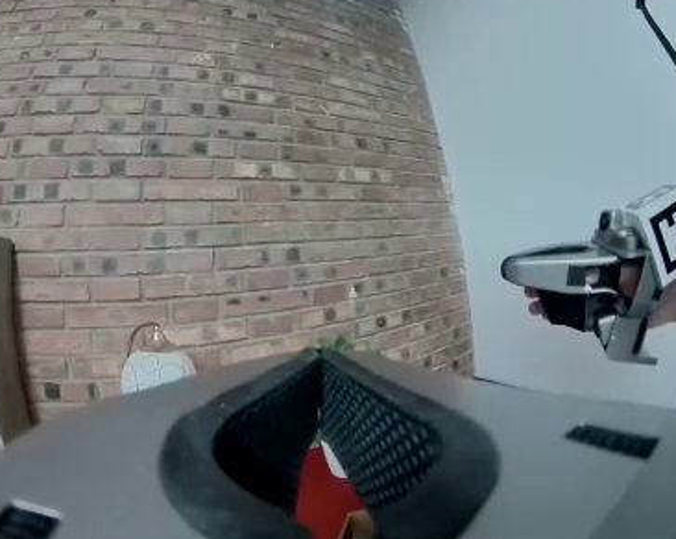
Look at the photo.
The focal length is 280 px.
From where this photo was taken, how far away is the surface at x=287, y=187?
(1) 74.4 cm (2) 120.5 cm
-> (1) 74.4 cm
Checking: how far is the surface at x=167, y=13 from my camera right now?
(1) 89.1 cm (2) 33.4 cm (3) 145.4 cm (4) 54.6 cm
-> (4) 54.6 cm
What is the depth value of the surface at x=399, y=74?
(1) 99.9 cm (2) 209.3 cm
-> (1) 99.9 cm
Guess how far the surface at x=235, y=191 is from the lens.
(1) 67.4 cm (2) 322.8 cm (3) 147.5 cm (4) 30.8 cm
-> (1) 67.4 cm
is the surface at x=218, y=264 more distant from the lens than the surface at x=159, y=331
(1) Yes (2) No
-> (1) Yes
